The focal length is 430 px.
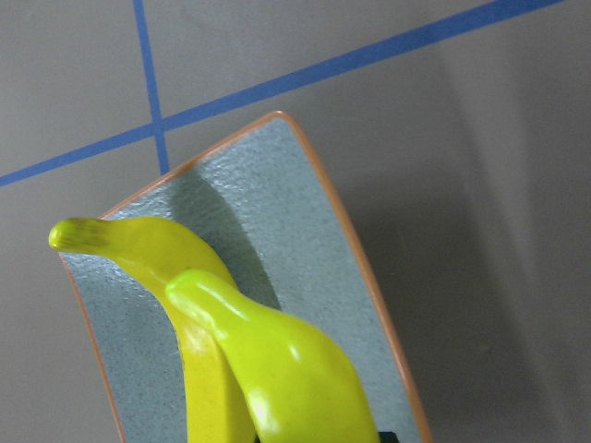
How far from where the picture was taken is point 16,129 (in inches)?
16.96

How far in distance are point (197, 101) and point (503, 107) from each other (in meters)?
0.197

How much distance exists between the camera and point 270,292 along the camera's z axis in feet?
0.788

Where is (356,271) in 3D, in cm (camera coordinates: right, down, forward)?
(2.7, 2.1, 18.7)

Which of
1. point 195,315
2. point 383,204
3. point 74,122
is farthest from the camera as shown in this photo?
point 74,122

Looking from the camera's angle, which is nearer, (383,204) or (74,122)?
(383,204)

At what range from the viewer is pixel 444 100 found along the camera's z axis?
0.711 ft

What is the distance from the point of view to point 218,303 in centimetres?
16.5

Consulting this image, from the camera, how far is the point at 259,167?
209 mm

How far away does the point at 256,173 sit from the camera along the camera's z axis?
21.3cm

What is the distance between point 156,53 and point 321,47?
0.139m

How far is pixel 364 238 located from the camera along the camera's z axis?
0.805 ft

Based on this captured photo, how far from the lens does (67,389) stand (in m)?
0.424

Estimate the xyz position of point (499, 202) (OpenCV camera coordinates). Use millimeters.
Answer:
(99, -10, 208)

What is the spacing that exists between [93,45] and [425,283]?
1.061ft

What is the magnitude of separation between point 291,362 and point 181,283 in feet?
0.207

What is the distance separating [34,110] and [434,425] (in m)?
0.430

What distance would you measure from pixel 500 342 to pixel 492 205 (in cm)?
6.9

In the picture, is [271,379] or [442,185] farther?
[442,185]

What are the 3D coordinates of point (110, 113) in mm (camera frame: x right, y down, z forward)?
(-152, -90, 352)

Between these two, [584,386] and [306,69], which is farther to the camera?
[306,69]

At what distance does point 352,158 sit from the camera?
24.5 centimetres

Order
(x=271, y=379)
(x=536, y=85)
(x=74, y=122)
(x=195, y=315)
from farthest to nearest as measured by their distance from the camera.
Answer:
(x=74, y=122), (x=536, y=85), (x=195, y=315), (x=271, y=379)
